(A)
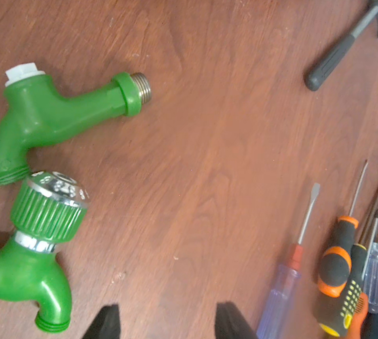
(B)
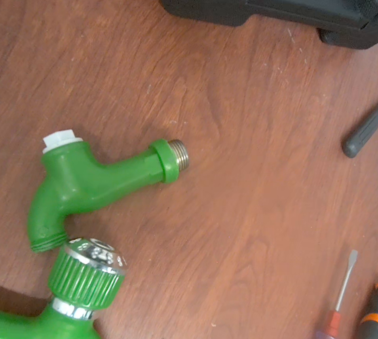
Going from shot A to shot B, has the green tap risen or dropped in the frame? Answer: dropped
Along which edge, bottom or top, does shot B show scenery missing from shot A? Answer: top
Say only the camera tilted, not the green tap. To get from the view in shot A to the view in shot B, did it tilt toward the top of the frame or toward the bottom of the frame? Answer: toward the top of the frame
